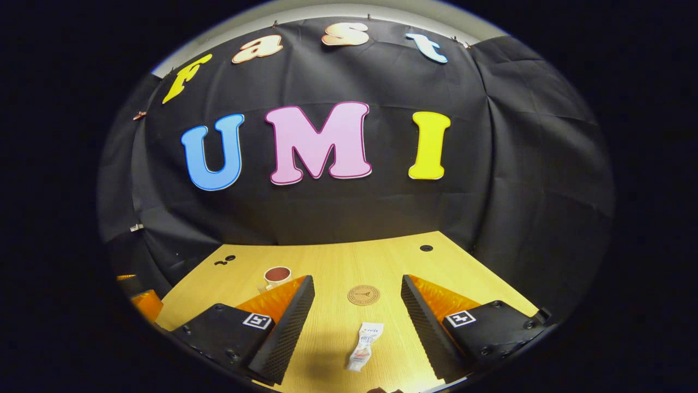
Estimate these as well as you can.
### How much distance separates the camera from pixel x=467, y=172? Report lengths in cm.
66 cm

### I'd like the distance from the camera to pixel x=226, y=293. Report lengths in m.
0.39 m

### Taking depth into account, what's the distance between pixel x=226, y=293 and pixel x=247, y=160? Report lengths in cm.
54 cm

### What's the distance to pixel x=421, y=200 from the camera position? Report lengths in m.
0.70 m

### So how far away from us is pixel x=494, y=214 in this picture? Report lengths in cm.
61 cm

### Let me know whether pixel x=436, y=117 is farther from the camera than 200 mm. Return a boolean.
True

